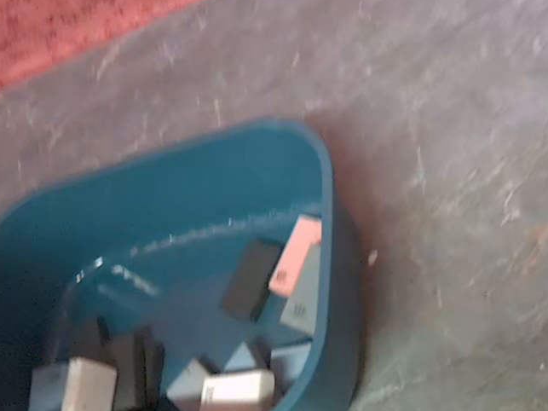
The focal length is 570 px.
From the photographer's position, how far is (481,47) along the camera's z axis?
0.36 meters

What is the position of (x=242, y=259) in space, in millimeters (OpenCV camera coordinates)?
(-17, 32, 357)

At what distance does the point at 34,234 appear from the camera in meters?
0.41

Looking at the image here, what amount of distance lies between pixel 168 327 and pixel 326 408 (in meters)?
0.15

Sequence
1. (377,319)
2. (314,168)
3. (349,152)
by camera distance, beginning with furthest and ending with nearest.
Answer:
(349,152), (314,168), (377,319)

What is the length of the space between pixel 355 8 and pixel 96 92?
241 mm

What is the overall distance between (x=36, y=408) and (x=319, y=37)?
11.77 inches

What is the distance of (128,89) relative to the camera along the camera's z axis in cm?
53.3

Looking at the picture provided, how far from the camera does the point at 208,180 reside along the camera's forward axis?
1.185ft

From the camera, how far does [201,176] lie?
361 millimetres

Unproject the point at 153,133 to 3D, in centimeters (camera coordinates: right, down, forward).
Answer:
(-8.7, -4.8, 48.7)

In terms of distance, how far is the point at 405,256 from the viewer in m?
0.31

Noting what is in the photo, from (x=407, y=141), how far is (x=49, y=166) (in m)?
0.32

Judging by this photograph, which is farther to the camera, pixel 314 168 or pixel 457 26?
pixel 457 26

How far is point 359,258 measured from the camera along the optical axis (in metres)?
0.31

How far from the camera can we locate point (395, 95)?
37.7 centimetres

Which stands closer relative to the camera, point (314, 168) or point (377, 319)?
point (377, 319)

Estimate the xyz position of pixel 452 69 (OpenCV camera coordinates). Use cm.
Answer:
(11.3, -7.9, 36.4)

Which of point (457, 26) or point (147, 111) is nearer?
point (457, 26)

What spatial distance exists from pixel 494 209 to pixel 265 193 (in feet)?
0.45

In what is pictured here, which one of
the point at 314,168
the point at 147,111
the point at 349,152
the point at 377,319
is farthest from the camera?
the point at 147,111

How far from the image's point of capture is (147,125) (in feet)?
1.62
